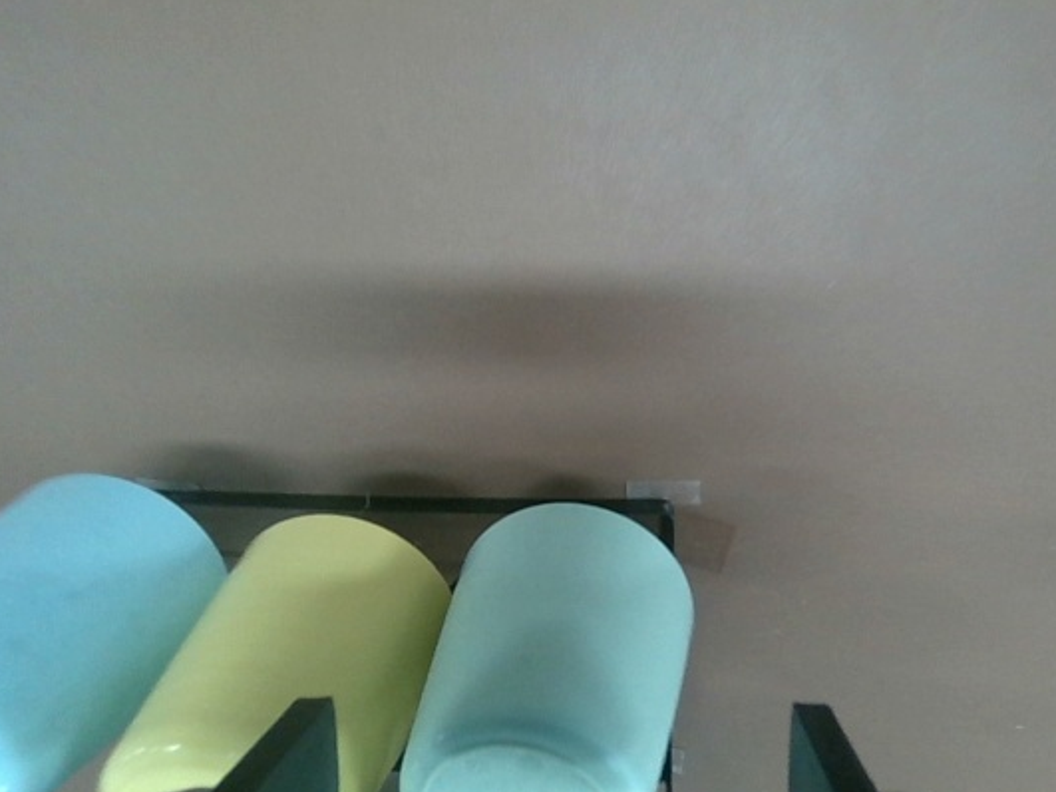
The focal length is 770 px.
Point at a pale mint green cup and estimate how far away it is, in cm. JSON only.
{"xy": [547, 697], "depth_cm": 17.6}
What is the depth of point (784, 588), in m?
0.33
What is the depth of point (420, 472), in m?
0.32
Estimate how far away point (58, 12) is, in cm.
27.9
